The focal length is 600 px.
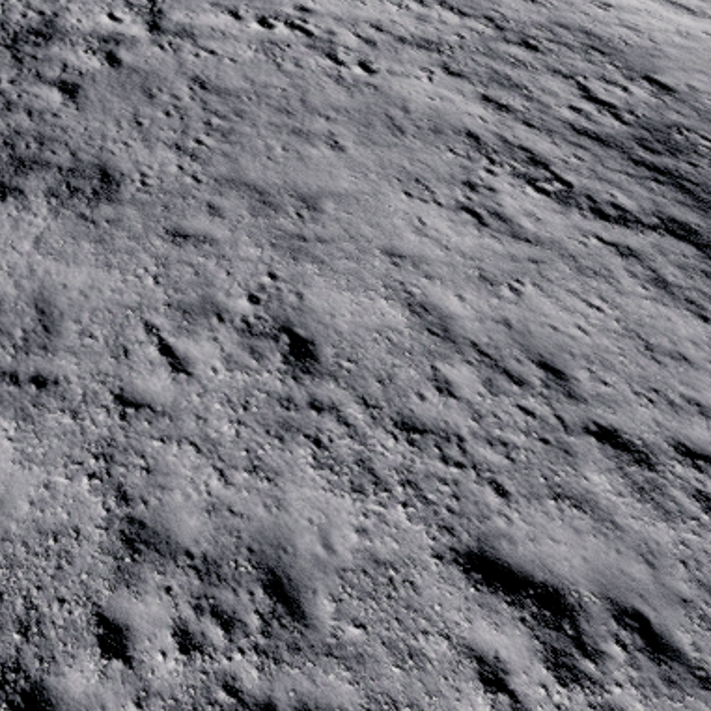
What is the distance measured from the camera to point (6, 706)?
5465 millimetres

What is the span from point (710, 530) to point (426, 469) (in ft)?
12.3

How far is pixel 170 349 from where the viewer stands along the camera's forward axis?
9120 mm

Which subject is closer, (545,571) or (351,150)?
(545,571)

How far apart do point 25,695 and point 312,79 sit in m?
15.5

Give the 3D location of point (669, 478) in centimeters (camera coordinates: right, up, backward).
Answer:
(431, -175, -901)

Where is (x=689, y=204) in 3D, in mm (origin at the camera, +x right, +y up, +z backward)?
(7286, 3328, -14565)

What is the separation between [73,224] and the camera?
10828 mm

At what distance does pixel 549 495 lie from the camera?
27.7ft

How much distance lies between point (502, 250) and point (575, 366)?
3050 millimetres

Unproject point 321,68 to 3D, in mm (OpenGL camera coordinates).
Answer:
(-1046, 7996, -16971)

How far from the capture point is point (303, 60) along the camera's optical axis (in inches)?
676

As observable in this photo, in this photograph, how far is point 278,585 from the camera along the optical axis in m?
6.87

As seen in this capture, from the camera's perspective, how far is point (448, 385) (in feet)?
31.4

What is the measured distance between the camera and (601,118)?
671 inches

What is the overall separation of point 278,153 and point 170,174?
2566 mm

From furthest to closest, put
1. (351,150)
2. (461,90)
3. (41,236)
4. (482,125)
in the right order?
1. (461,90)
2. (482,125)
3. (351,150)
4. (41,236)

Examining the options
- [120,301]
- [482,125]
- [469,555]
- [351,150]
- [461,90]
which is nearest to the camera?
[469,555]

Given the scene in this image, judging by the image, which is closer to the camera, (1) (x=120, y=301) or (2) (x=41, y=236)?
(1) (x=120, y=301)

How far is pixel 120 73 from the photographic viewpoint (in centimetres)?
1518

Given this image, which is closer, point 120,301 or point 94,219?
point 120,301

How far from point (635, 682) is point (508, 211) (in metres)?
9.20

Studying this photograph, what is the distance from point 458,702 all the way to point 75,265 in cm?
882
